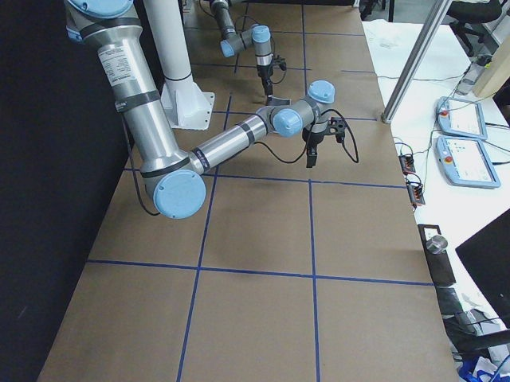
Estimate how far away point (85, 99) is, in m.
1.09
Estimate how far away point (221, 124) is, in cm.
143.7
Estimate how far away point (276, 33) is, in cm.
191.7
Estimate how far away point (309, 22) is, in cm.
200.6
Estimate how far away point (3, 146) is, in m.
0.74
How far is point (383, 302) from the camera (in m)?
0.96
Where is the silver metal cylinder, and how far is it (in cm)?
(437, 243), 109.4 cm
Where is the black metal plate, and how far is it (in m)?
(441, 271), 1.055 m
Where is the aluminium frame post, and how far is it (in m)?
(418, 56), 1.142 m
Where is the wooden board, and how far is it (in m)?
(495, 76), 1.607 m
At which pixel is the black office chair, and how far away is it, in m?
(468, 17), 3.050 m
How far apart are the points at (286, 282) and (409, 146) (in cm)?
97.7
